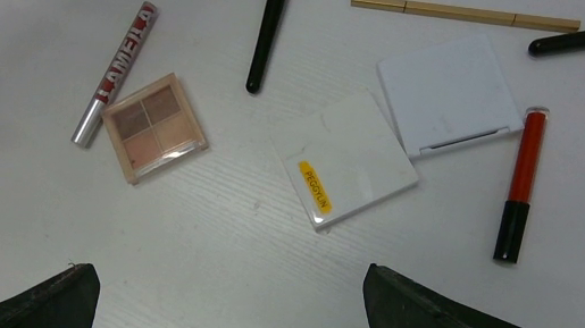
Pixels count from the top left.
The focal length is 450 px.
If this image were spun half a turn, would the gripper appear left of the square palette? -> yes
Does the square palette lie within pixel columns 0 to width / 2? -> yes
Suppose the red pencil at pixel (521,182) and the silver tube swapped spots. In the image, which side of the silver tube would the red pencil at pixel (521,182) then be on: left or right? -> left
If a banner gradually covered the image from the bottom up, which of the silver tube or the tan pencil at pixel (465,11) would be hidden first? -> the silver tube
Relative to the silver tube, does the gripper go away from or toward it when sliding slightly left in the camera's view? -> toward
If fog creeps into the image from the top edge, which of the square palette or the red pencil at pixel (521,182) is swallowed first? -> the square palette
